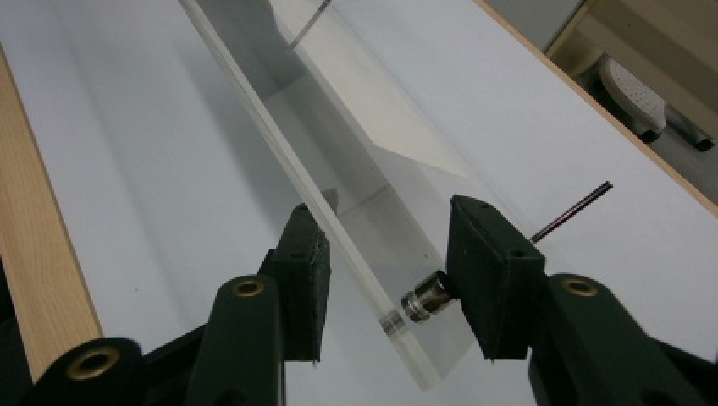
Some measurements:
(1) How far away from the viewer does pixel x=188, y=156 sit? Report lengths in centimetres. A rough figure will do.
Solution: 24
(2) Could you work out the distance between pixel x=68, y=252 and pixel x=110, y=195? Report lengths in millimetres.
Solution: 39
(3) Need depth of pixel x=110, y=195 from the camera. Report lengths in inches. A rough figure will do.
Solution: 8
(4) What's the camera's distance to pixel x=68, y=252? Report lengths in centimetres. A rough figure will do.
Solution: 21
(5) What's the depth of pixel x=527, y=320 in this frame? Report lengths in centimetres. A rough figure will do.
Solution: 7
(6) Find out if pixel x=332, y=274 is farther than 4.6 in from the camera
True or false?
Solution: true
